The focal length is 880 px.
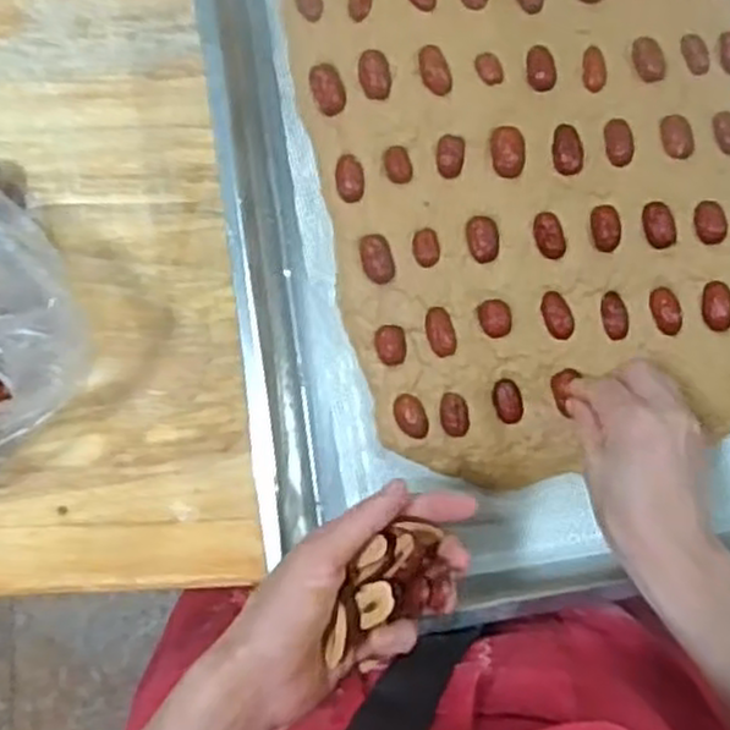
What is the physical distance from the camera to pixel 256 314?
52.2cm

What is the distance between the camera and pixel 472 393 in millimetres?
541

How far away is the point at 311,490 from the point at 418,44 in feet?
0.94

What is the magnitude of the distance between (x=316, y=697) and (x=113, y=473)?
21.0 cm

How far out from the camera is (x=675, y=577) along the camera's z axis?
1.397ft

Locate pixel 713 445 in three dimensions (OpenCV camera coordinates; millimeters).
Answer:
(225, 51, 552)

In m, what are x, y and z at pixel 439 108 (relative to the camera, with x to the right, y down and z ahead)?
(0.048, -0.163, 0.543)

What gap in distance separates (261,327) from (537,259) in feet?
0.57

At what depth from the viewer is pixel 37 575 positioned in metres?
0.58

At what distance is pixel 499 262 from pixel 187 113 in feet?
0.74

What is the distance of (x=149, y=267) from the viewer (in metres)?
0.58

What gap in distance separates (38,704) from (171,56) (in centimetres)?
116.8

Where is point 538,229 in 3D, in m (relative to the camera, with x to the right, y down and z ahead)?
(0.110, -0.086, 0.537)

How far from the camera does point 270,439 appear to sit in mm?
522

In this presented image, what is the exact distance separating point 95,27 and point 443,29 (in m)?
0.23

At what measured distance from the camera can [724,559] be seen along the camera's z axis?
1.422 feet

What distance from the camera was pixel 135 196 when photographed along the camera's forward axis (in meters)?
0.58

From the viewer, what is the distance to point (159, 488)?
572mm
